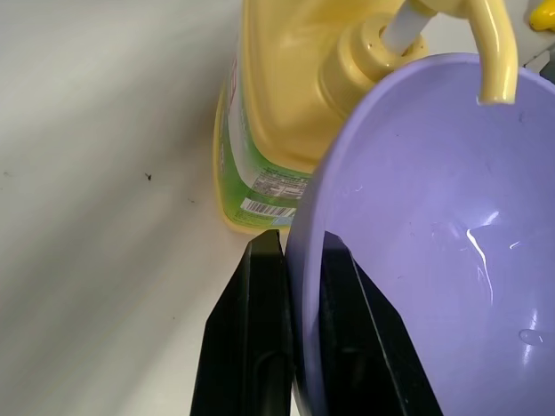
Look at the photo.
### At what distance from the camera does the spot at column 535, row 345 appear? Report lengths in mm. Leave out the unit.
142

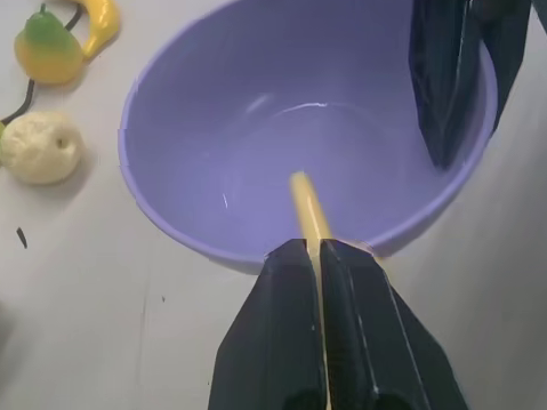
### At what distance from the camera does the spot at column 24, row 109 appear? Report lengths in mm. Leave out the unit.
456

